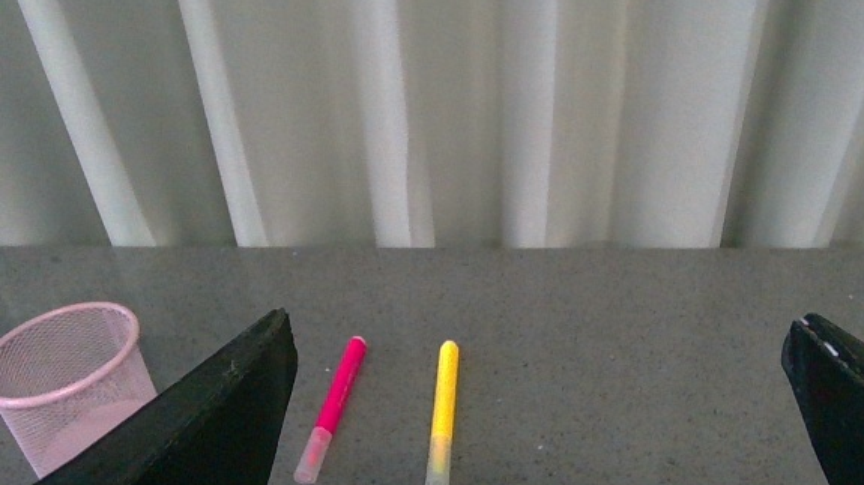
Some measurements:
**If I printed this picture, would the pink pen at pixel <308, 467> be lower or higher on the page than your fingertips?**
The pink pen at pixel <308, 467> is lower in the picture.

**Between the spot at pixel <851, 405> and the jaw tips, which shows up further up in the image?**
The jaw tips are further up in the image.

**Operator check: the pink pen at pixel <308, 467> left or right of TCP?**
Compared with the jaws, the pink pen at pixel <308, 467> is off to the left.

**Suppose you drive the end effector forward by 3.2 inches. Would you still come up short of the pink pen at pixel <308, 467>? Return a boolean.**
True

